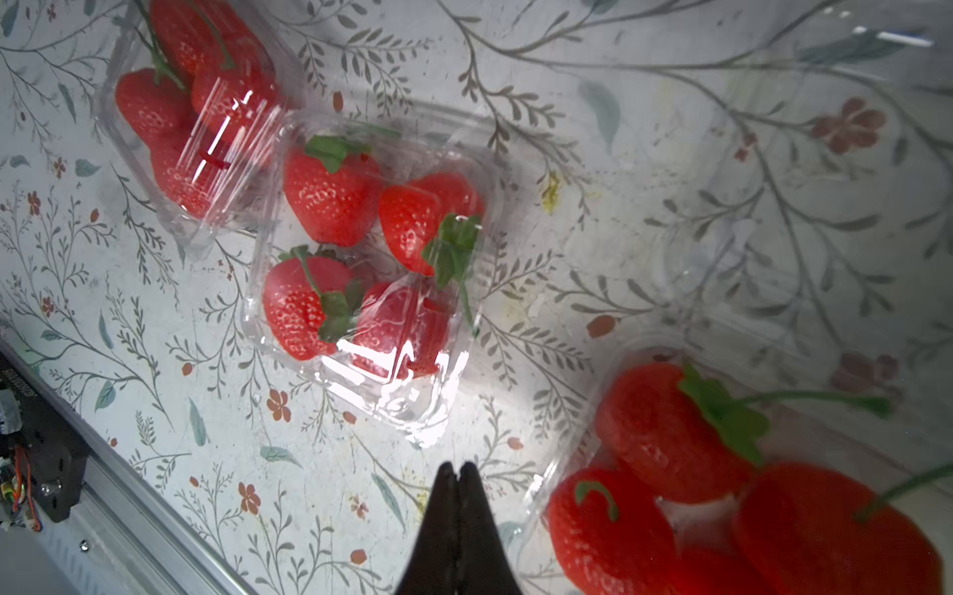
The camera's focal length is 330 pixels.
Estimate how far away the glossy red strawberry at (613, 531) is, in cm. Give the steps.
Actual span ≈ 3.8 cm
Opposite edges: (550, 531), (672, 531)
Span in the image = 672 - 550 = 122 px
Depth = focal length * actual span / span in the image = 330 * 3.8 / 122 = 10.3 cm
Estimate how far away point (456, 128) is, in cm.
14.7
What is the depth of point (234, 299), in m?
0.198
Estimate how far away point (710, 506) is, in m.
0.123
